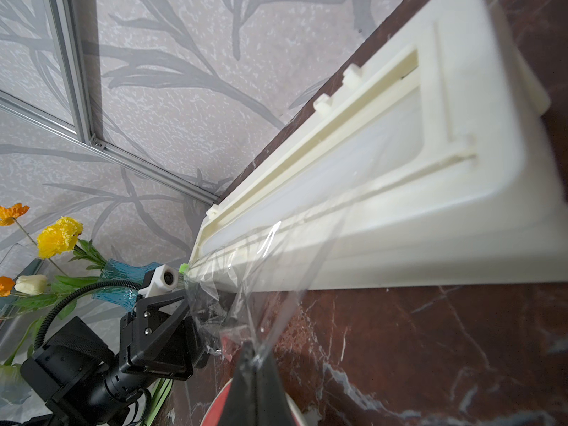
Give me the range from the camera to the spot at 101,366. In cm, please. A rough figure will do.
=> 27 centimetres, roughly.
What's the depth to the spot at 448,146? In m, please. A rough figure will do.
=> Roughly 0.07 metres from the viewpoint.
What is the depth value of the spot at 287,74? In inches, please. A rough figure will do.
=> 16 inches.
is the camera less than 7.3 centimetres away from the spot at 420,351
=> Nope.
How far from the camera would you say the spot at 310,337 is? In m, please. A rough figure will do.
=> The depth is 0.20 metres.
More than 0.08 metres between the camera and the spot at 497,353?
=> Yep.
